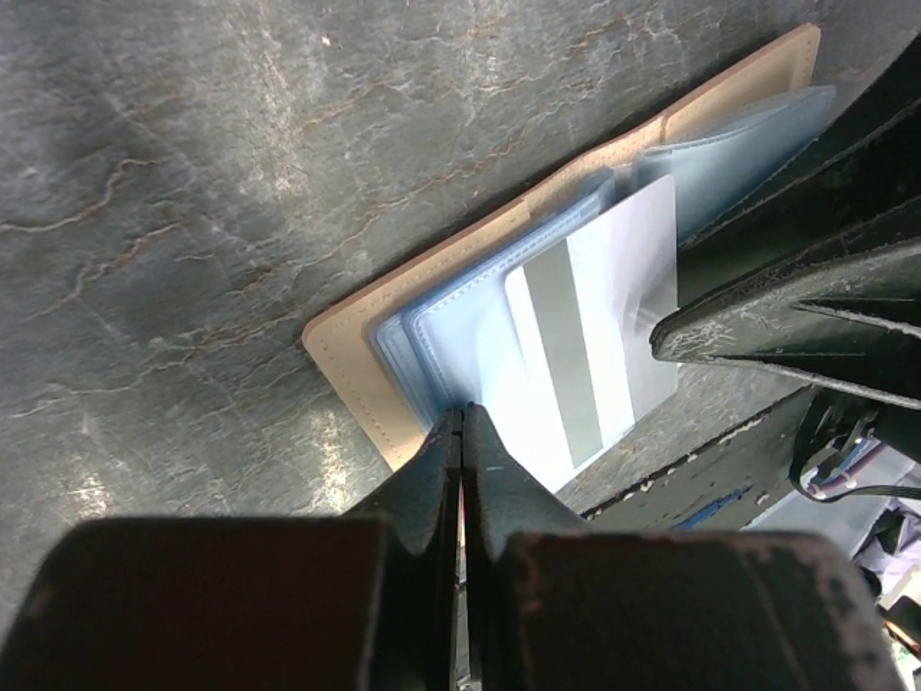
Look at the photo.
Please find the distance between the beige cover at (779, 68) and the gripper's fingertips. Answer in metres. 0.128
